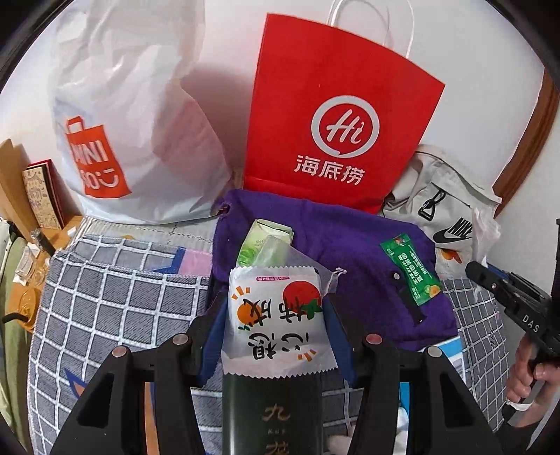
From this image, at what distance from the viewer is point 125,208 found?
214mm

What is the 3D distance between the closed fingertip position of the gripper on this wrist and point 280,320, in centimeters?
3.0

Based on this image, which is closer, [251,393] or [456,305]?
[251,393]

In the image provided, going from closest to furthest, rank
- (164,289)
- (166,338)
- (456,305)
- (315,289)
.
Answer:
1. (315,289)
2. (166,338)
3. (164,289)
4. (456,305)

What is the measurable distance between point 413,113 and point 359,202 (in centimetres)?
16.3

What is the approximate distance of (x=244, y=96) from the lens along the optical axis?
0.277 metres

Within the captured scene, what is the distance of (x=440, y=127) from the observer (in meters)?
0.299

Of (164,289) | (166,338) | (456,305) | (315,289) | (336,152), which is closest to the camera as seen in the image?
(315,289)

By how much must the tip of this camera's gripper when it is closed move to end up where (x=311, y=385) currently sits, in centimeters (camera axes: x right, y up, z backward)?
(2.8, -7.8, -1.2)

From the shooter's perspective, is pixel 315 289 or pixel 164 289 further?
pixel 164 289

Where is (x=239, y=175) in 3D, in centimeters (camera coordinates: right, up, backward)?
(-5.6, 10.3, -31.5)

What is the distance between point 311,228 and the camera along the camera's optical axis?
0.302 metres

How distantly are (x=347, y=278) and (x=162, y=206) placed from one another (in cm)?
25.6

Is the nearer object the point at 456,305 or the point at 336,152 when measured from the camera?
the point at 336,152

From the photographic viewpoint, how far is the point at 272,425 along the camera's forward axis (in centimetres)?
11.7

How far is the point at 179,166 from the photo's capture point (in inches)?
7.79

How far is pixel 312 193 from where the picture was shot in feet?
0.996

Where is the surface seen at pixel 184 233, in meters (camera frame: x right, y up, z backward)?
(-0.124, 0.013, -0.273)

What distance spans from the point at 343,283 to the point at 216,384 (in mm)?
197

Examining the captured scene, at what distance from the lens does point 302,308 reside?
0.105m

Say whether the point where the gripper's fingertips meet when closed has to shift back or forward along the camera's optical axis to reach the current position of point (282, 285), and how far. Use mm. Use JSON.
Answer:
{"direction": "back", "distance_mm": 20}

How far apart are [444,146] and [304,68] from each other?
0.384m

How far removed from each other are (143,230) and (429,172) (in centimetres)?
45.1

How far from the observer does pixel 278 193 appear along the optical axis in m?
0.306

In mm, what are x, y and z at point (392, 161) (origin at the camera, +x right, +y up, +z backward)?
(161, 113, -253)

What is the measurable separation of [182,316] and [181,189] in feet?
0.471

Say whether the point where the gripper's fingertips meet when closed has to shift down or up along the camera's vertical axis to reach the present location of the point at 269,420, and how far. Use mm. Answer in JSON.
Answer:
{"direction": "down", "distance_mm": 96}
